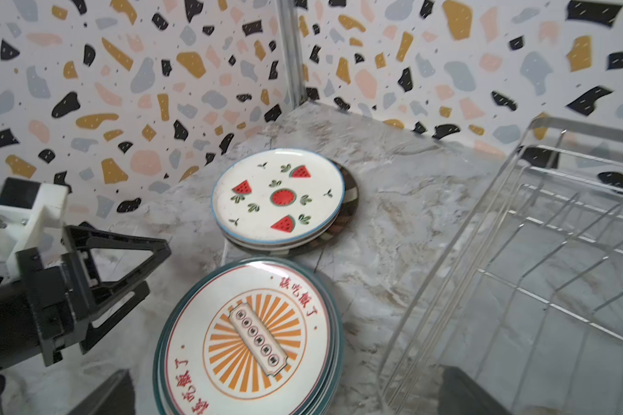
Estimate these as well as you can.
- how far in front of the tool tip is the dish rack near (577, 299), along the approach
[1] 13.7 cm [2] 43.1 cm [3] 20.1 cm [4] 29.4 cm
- [3] 20.1 cm
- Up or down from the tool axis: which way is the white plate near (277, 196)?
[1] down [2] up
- [1] down
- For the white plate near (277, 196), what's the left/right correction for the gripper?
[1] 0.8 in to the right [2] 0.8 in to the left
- [2] 0.8 in to the left
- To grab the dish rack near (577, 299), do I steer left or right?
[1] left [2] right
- [2] right
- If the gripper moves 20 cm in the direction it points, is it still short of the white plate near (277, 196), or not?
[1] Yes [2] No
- [1] Yes
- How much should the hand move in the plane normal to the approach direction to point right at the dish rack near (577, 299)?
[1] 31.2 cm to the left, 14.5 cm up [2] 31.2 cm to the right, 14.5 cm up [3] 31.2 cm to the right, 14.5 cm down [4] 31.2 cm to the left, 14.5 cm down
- [3] 31.2 cm to the right, 14.5 cm down
